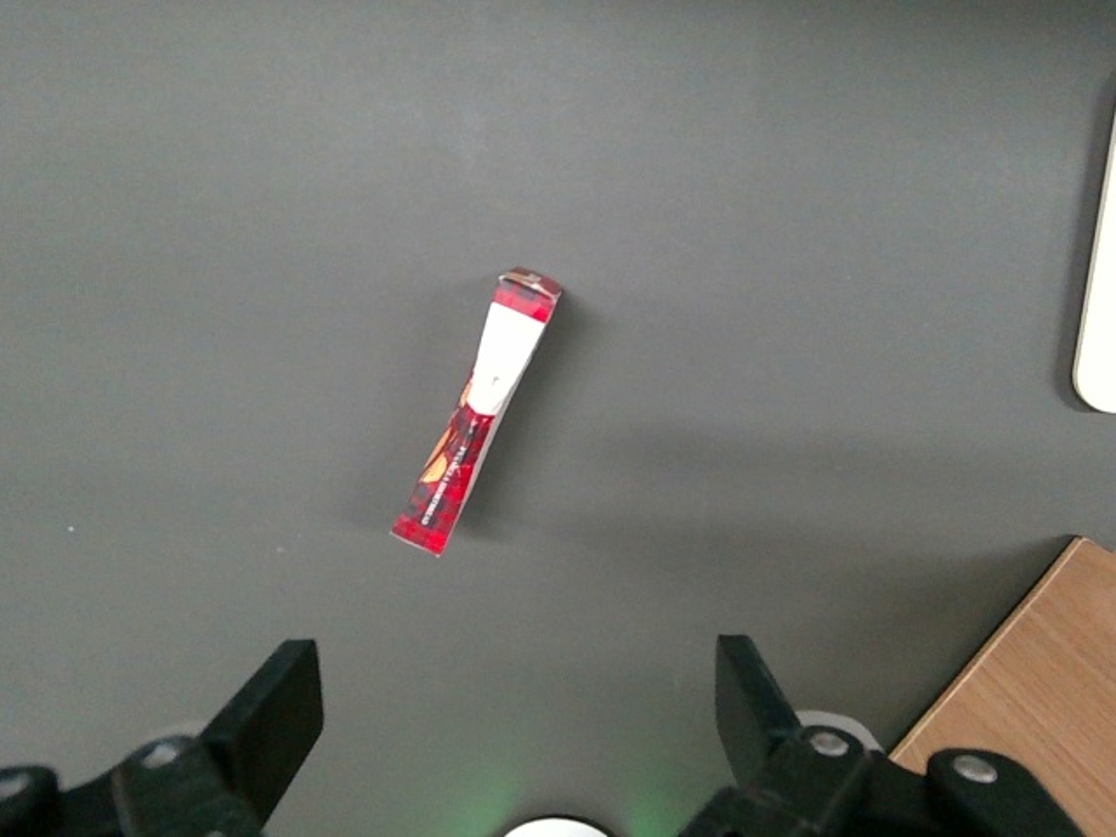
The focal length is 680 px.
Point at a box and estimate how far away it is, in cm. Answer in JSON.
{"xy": [476, 412], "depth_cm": 46.6}
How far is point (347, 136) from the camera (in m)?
0.53
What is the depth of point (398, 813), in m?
0.69
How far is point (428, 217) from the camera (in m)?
0.54
